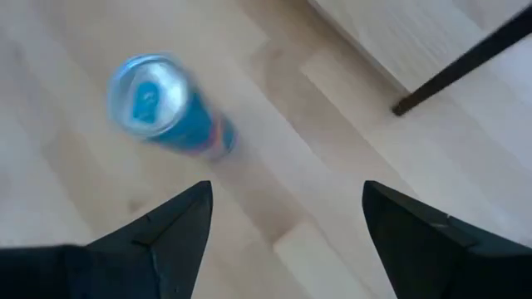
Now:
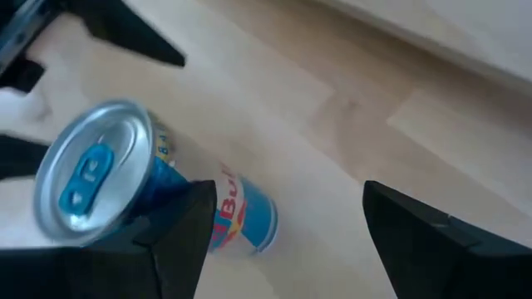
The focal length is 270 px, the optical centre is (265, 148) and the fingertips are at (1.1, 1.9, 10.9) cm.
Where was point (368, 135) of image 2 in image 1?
[287, 77]
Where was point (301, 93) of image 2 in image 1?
[243, 35]
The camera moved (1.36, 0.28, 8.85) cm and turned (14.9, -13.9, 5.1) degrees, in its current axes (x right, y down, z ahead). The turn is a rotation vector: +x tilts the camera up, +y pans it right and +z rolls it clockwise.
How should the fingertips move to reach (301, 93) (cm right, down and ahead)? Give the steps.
Same point in image 1: (243, 35)
Lens distortion: small
Corrected for the turn = (243, 35) rotated by (-14.9, 13.9, -5.1) degrees = (302, 110)
Disparity in y = 110 − 93 = 17 px
Pixels from centre = 110 − 148 = -38 px
Depth = (focal length × move down − pixels from centre × move ahead) / disparity = (270 × 0.28 − (-38) × 8.85) / 17 = (75.6 − (-336.3)) / 17 = 411.9 / 17 = 24.2 cm
Right of the camera = (x − centre x) × depth / focal length = (301 − 265) × 24.2 / 270 = 3.2 cm
Down from the camera = (y − centre y) × depth / focal length = (93 − 148) × 24.2 / 270 = -4.9 cm
From the fingertips = (right, down, depth) − fingertips = (3.2, -4.9, 24.2) − (1.1, 1.9, 10.9) = (2.1, -6.8, 13.3) cm
Would the fingertips close on that exact spot? no
